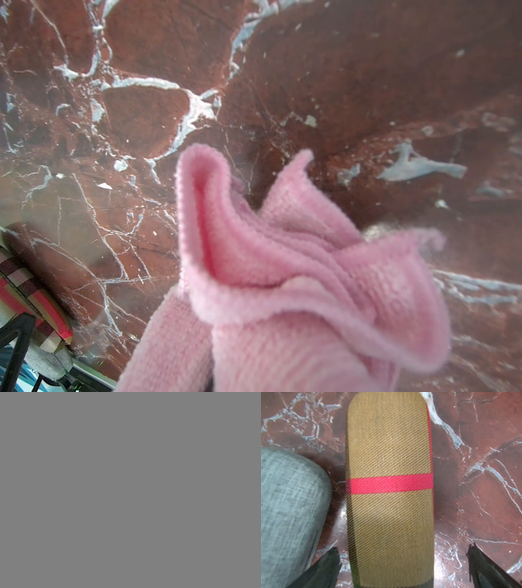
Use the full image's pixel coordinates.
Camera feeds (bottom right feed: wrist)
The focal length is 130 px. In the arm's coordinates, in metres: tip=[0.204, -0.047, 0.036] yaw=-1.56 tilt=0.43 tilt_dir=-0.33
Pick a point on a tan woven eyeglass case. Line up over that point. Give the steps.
Tan woven eyeglass case: at (389, 482)
Going straight down, the gripper lands at: (403, 551)
Error right in the picture ≈ -0.010 m
Error up in the picture ≈ 0.049 m
Picture right, in the arm's axes = (cos(yaw), sin(yaw)) = (cos(-1.56), sin(-1.56)) = (0.011, -1.000)
Picture up, in the arm's axes = (-sin(yaw), cos(yaw)) = (1.000, 0.011)
Move = error right × picture right + error up × picture up = -0.010 × (0.011, -1.000) + 0.049 × (1.000, 0.011) = (0.049, 0.011) m
New position = tip + move = (0.204, -0.047) + (0.049, 0.011) = (0.253, -0.036) m
Length of the move = √(0.049² + 0.011²) = 0.050 m
Lined up already (within 0.02 m)? 0.050 ≥ 0.02, so no
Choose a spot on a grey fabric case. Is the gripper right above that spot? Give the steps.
Grey fabric case: at (267, 513)
Going straight down, the gripper lands at: (403, 551)
Error right in the picture ≈ -0.080 m
Error up in the picture ≈ 0.034 m
Picture right, in the arm's axes = (cos(yaw), sin(yaw)) = (cos(-1.56), sin(-1.56)) = (0.011, -1.000)
Picture up, in the arm's axes = (-sin(yaw), cos(yaw)) = (1.000, 0.011)
Move = error right × picture right + error up × picture up = -0.080 × (0.011, -1.000) + 0.034 × (1.000, 0.011) = (0.033, 0.080) m
New position = tip + move = (0.204, -0.047) + (0.033, 0.080) = (0.237, 0.033) m
Length of the move = √(0.033² + 0.080²) = 0.087 m
Lined up (within 0.02 m)? 0.087 ≥ 0.02, so no
